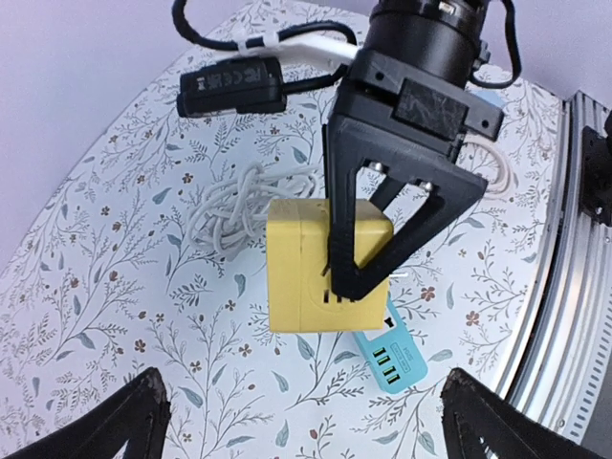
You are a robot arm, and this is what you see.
**Question:** Making a collage where they overlap and the real depth order is kept, which of the glossy yellow cube adapter or the teal power strip goes in front?
**Answer:** The glossy yellow cube adapter

**Question:** When the teal power strip is pulled away from the glossy yellow cube adapter, which side of the teal power strip goes first, left or right?
**Answer:** Right

**Question:** To slide the teal power strip away from the centre of the photo, which side of it should I push, right or left?
**Answer:** Left

**Question:** If the glossy yellow cube adapter were put where the teal power strip is and the teal power strip where the glossy yellow cube adapter is, would the teal power strip be moving away from the camera?
**Answer:** No

